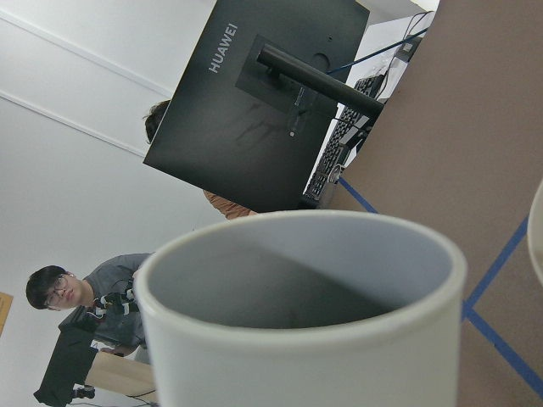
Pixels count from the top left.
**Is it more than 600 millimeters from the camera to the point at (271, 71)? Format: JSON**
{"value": true}

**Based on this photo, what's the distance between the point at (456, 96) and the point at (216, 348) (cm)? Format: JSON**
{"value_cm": 52.8}

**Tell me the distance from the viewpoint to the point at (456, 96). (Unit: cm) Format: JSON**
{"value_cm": 51.1}

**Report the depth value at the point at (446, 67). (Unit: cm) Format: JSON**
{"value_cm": 56.1}

